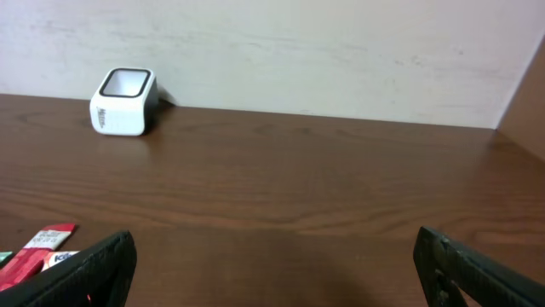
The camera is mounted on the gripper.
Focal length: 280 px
Sideways, where's the red packet compared to the fingertips, in centimeters? Answer in JSON. Use signs: + is right.

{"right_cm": -22.3}

how far in front of the tool tip is the red packet, along the approach
I need it in centimeters. Answer in JSON.

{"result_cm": 10.8}

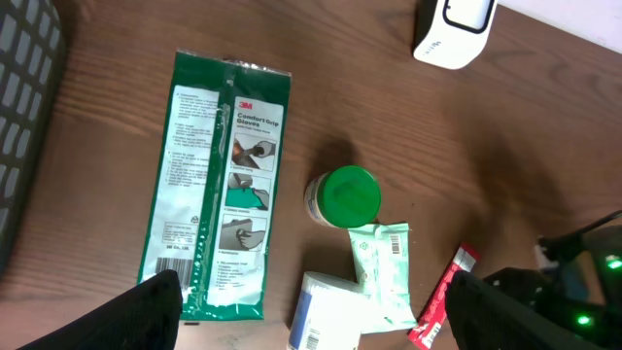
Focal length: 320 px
Sideways, where's the red packet compared to the fingertips, in centimeters? Answer in JSON. Positive means right.

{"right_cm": 14.6}

how far in front of the tool tip is the red packet, along the approach
I need it in centimeters. Answer in JSON.

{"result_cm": 21.2}

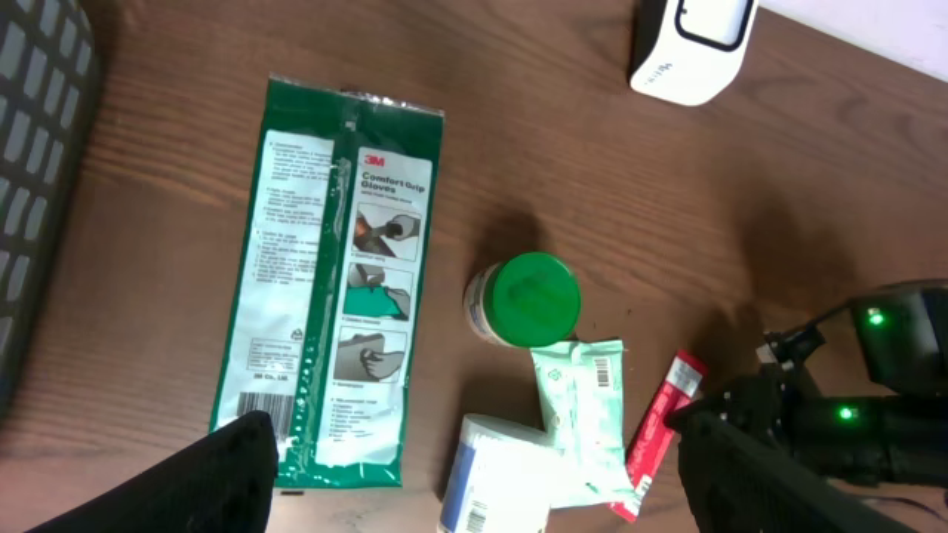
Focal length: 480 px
Sideways, where's the red packet compared to the fingertips, in centimeters? Answer in JSON. Use signs: + is right.

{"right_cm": 18.7}

how far in front of the tool tip is the red packet, along the approach
I need it in centimeters. Answer in JSON.

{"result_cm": 28.0}

